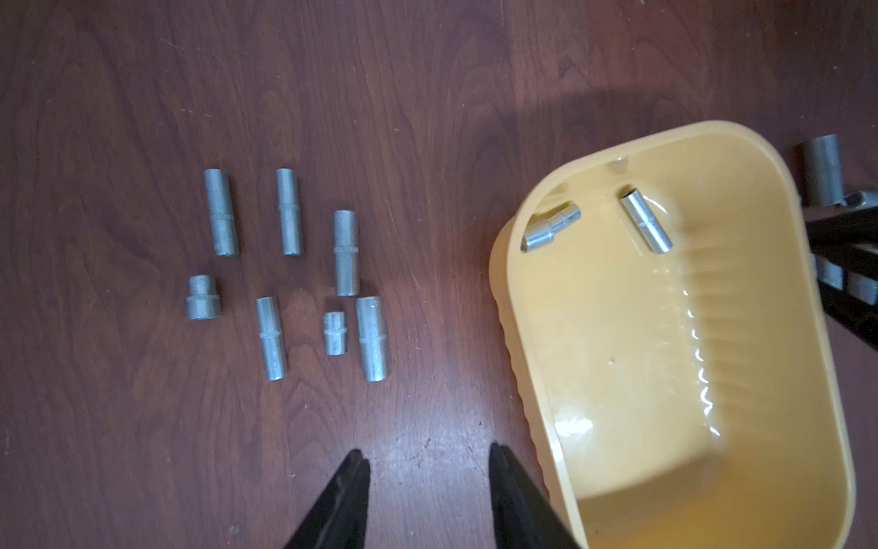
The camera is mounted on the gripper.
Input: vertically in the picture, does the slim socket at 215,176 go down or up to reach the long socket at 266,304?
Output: down
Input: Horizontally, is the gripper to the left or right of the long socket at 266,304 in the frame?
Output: right
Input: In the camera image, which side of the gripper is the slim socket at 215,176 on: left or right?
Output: left
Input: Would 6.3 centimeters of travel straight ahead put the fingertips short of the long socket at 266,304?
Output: Yes.
